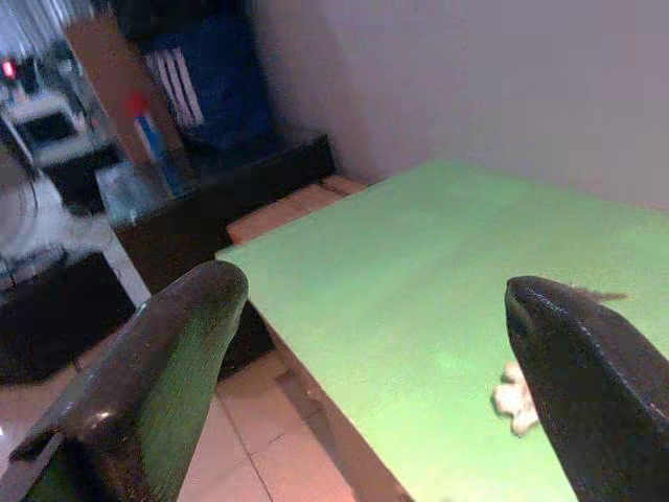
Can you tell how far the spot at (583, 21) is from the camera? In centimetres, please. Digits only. 46.4
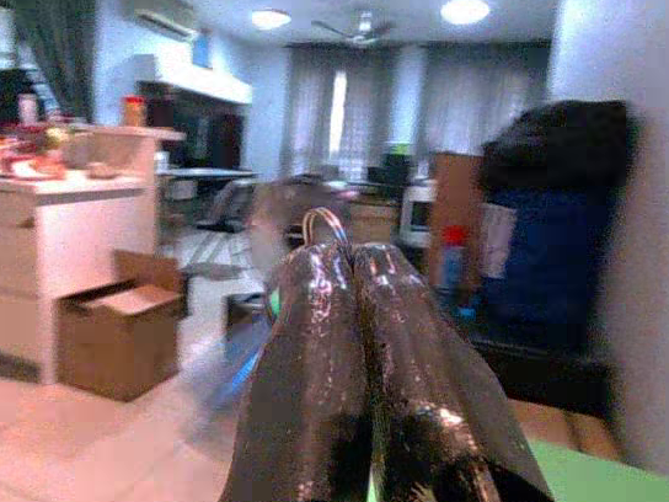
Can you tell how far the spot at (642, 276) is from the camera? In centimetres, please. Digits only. 84.3
